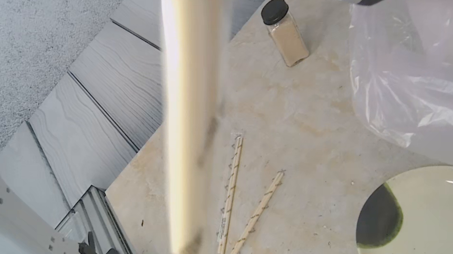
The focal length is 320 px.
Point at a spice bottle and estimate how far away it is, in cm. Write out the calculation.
Pixel: (276, 19)
Opposite edges: (269, 0), (298, 61)
Apparent size = √((298 − 269)² + (61 − 0)²) = 68 px
Physical size ≈ 11.0 cm
Distance from the camera = focal length × physical size / apparent size = 320 × 11.0 / 68 = 51.8 cm
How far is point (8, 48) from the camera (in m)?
0.568
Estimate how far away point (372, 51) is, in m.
0.230
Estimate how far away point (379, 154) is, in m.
0.407
